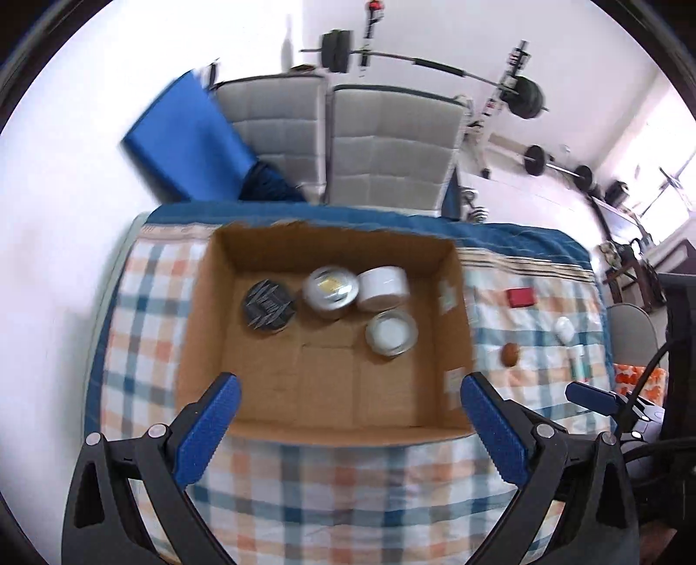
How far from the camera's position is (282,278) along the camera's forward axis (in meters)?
0.418

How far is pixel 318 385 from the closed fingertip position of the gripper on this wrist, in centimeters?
25.4

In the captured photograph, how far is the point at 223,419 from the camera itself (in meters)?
0.095

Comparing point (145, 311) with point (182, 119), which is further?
point (182, 119)

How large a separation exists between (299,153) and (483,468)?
1019 mm

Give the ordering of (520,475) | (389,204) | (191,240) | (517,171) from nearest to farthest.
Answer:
(520,475) → (191,240) → (389,204) → (517,171)

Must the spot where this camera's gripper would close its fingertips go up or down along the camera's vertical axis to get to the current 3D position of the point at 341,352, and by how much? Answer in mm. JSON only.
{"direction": "down", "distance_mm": 49}

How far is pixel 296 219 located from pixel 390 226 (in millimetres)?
171

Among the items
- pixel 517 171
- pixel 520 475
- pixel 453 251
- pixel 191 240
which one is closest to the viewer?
pixel 520 475

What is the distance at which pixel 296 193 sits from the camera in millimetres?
899

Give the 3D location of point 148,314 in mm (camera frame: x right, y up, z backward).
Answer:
(-355, -35, -373)

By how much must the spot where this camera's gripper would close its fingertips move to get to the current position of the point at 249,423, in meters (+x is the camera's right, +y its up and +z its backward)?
(-0.133, -0.137, -0.178)

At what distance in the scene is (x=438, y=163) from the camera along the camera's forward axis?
0.756 m

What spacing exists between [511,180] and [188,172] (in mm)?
2221

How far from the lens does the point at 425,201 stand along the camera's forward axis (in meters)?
0.899

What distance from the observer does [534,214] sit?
161.1 centimetres

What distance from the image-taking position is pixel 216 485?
28.5cm

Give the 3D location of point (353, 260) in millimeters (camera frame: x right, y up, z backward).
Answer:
(6, 54, -409)

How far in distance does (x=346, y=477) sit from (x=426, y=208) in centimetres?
89.4

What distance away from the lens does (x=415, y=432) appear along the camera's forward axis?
0.989 ft

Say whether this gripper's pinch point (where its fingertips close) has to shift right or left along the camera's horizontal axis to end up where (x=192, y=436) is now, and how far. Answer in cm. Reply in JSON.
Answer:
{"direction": "left", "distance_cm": 5.3}

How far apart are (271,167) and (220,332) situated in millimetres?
737

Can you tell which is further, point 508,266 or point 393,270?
point 508,266

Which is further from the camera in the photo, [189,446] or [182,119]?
[182,119]

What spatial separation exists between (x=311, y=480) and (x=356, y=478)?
0.207ft

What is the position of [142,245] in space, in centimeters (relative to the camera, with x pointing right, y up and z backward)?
(-43.1, 10.4, -42.5)

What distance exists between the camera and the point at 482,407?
9.0 cm
